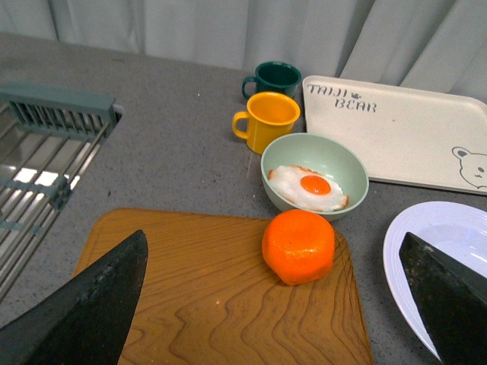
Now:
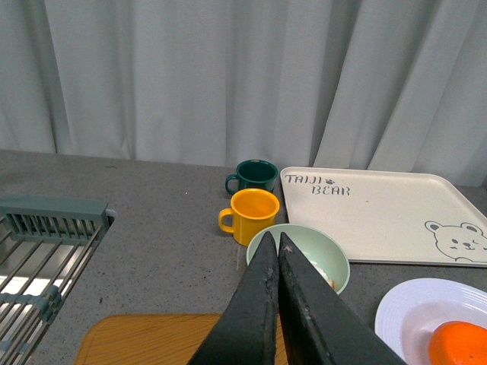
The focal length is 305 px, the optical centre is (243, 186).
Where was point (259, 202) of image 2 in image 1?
[278, 107]
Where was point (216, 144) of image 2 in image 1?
[234, 42]
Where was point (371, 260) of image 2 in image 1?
[389, 179]
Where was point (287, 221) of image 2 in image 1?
[305, 132]
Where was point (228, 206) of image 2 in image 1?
[244, 110]
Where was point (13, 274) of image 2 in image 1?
[22, 165]
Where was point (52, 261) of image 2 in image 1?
[60, 154]
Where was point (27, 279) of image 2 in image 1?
[36, 170]
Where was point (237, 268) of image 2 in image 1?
[248, 174]
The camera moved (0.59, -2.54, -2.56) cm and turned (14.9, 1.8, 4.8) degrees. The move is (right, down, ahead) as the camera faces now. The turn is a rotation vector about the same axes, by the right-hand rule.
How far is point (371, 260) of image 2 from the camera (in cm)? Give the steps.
Match in image 1: (389, 179)
Lens distortion: small
With the camera's turn undone = (389, 179) rotated by (-14.9, -1.8, -4.8) degrees = (383, 247)
Disparity in y = 247 - 260 = -13 px
Pixels from centre = 247 - 186 = 61 px
Depth = (focal length * move down - pixels from centre * move ahead) / disparity = (305 * (-2.54) - 61 * (-2.56)) / (-13) = (-774.7 - (-156.16)) / (-13) = -618.54 / (-13) = 47.6 cm
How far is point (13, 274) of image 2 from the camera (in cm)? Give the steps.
Match in image 1: (22, 165)
Lens distortion: small
With the camera's turn undone = (22, 165) rotated by (-14.9, -1.8, -4.8) degrees = (4, 266)
Disparity in x = 4 - 13 = -9 px, too small to triangulate
Depth ~ 48.7 cm
